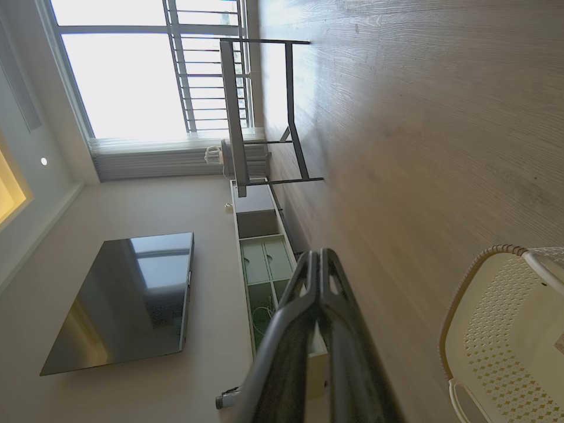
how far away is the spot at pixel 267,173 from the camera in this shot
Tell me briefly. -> Maybe 3.60 metres.
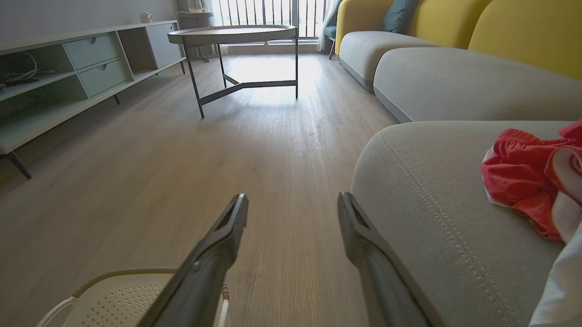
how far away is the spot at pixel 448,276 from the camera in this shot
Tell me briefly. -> Maybe 0.24 metres.
